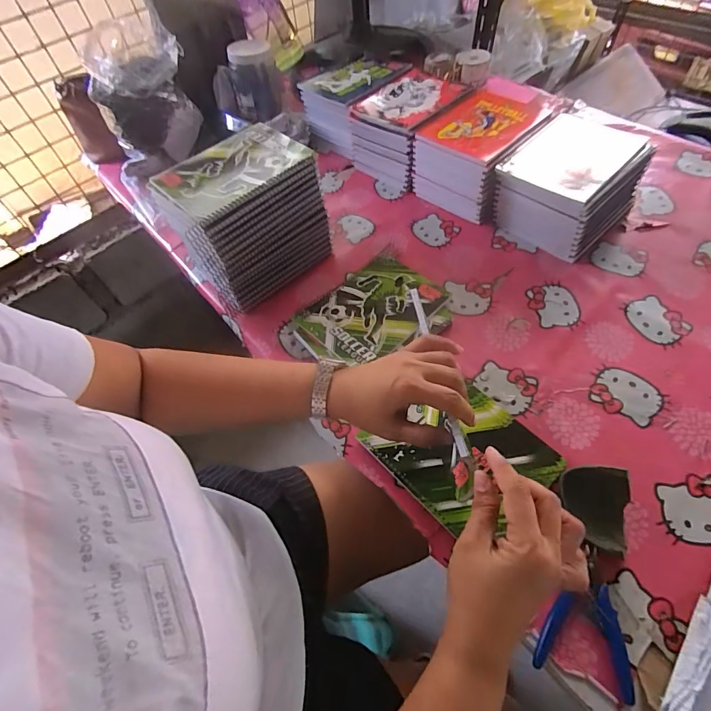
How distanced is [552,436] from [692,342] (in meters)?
0.253

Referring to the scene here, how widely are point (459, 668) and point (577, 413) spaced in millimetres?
355

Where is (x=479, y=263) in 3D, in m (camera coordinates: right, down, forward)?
(0.208, -0.153, 0.672)

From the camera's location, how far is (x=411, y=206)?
771 millimetres

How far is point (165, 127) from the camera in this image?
850mm

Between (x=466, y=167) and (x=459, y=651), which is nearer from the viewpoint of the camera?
(x=459, y=651)

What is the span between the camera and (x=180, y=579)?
9.33 inches

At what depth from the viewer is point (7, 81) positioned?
0.835 m

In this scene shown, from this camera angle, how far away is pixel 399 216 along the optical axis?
0.755m

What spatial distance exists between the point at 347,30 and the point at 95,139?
73.3 cm

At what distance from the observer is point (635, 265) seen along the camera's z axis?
2.078 ft

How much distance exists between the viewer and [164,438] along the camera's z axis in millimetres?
329

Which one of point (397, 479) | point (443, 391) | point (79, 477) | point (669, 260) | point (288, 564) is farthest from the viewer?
point (669, 260)

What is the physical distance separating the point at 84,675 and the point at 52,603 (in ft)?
0.120

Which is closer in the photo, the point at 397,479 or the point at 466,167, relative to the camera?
the point at 397,479

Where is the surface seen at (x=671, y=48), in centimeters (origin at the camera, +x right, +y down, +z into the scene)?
(133.2, -129.5, 169.8)

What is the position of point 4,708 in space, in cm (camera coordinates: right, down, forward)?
(-13.5, 13.6, 15.5)

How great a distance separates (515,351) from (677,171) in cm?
52.9

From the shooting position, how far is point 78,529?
0.219m

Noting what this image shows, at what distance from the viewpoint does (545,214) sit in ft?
2.080

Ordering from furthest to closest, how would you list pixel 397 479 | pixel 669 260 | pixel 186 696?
pixel 669 260
pixel 397 479
pixel 186 696

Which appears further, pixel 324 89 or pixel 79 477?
pixel 324 89

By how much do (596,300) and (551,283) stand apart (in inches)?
2.67
